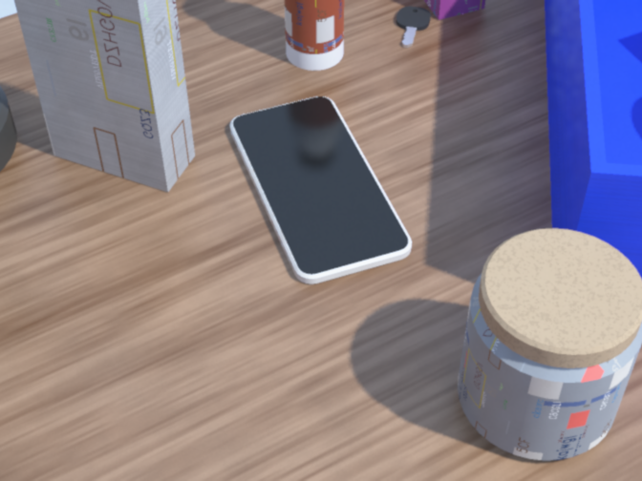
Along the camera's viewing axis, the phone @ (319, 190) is 71.1 centimeters out.
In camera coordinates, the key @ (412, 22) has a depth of 83.8 centimeters.
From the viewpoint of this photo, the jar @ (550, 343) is 51.6 centimeters away.
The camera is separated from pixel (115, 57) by 64.8 centimeters.
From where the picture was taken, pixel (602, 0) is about 85.6 centimeters away.
